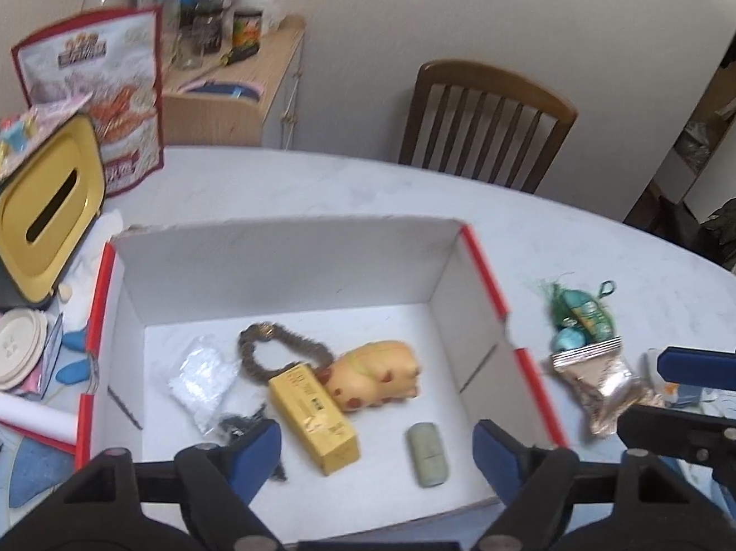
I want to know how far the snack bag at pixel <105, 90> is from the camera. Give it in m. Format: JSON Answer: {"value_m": 0.309}
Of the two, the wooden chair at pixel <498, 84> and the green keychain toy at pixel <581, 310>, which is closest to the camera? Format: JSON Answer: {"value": "green keychain toy"}
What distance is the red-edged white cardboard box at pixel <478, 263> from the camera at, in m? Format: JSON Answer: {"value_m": 0.302}
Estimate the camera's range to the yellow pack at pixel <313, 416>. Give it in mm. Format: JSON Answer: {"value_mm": 282}
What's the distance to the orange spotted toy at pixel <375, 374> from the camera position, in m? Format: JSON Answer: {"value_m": 0.297}
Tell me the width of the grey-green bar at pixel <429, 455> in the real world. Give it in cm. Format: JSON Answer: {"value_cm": 2.6}
